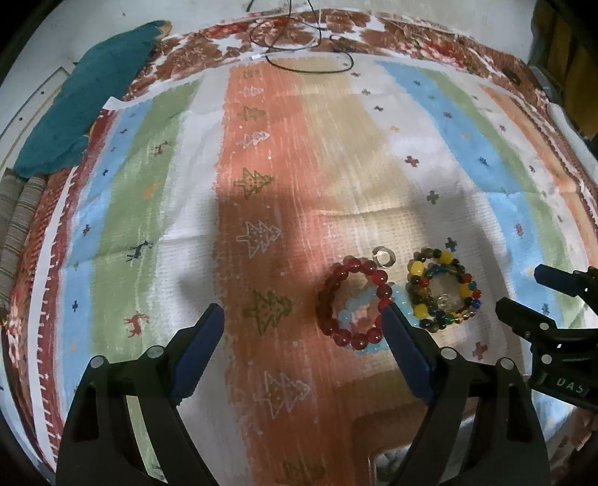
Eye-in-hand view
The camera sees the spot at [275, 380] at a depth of 15.5 cm.
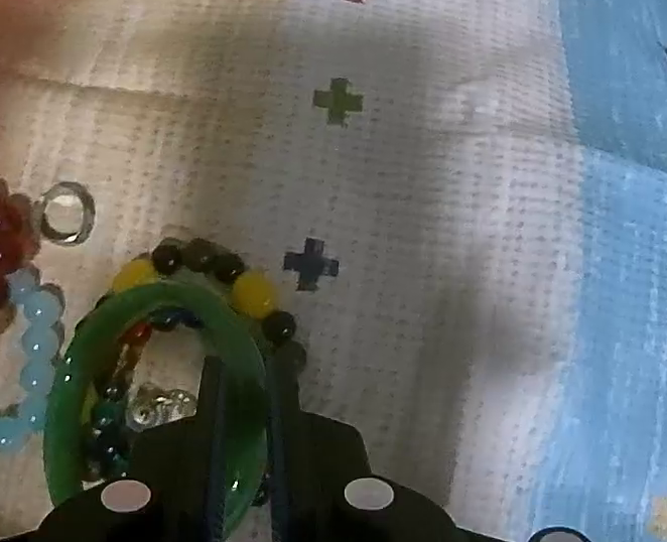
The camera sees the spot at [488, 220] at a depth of 19.1 cm.
